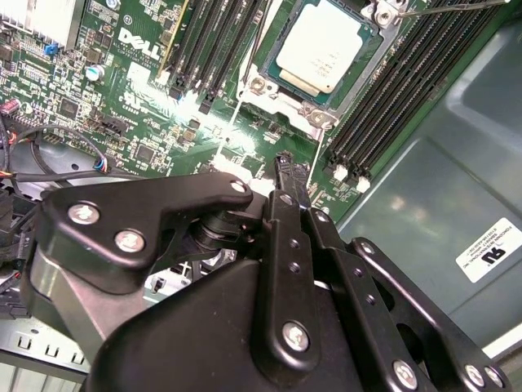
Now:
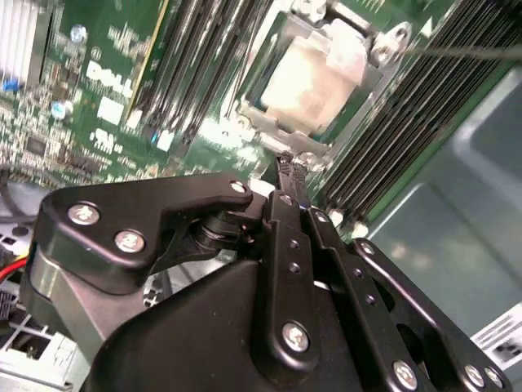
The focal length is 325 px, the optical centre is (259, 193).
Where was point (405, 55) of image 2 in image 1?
[404, 19]
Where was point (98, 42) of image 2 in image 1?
[130, 8]
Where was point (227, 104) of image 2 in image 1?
[244, 67]
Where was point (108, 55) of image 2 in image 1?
[139, 22]
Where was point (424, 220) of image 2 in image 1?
[421, 169]
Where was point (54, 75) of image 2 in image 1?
[88, 40]
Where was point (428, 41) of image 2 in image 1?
[425, 5]
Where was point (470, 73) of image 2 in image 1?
[461, 35]
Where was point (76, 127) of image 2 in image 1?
[106, 90]
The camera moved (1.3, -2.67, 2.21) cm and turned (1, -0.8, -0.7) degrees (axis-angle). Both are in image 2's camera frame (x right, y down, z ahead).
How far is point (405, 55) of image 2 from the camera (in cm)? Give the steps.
In image 1: (404, 19)
Lens distortion: small
Without the rotation = (404, 19) rotated by (-1, 0.8, 0.7) degrees = (410, 27)
Parallax in y = 27 − 55 = -28 px
Pixels from centre = 27 − 193 = -166 px
Depth = (focal length × move down − pixels from centre × move ahead) / parallax = (325 × (-2.67) − (-166) × 2.21) / (-28) = (-867.75 − (-366.86)) / (-28) = -500.89 / (-28) = 17.9 cm
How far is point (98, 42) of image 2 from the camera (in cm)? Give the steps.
In image 1: (130, 8)
Lens distortion: small
Without the rotation = (130, 8) rotated by (-1, 0.8, 0.7) degrees = (139, 15)
Parallax in x = 139 − 98 = 41 px
Pixels from centre = 139 − 259 = -120 px
Depth = (focal length × move right − pixels from centre × move ahead) / parallax = (325 × 1.3 − (-120) × 2.21) / 41 = (422.5 − (-265.2)) / 41 = 687.7 / 41 = 16.8 cm
